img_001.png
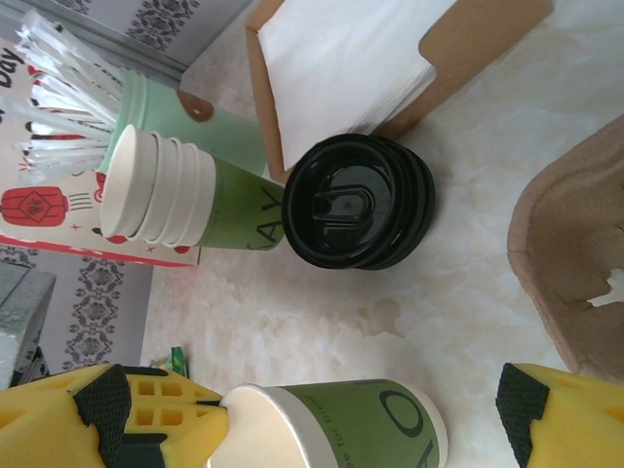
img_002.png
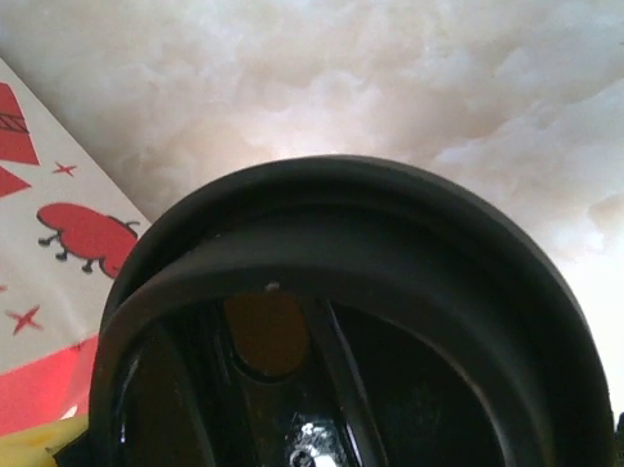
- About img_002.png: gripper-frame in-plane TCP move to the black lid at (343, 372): Left by 4 mm, up by 22 mm.
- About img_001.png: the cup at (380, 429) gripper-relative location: Right by 31 mm, down by 85 mm, forward by 52 mm.
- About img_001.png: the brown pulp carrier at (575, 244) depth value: 174 mm.
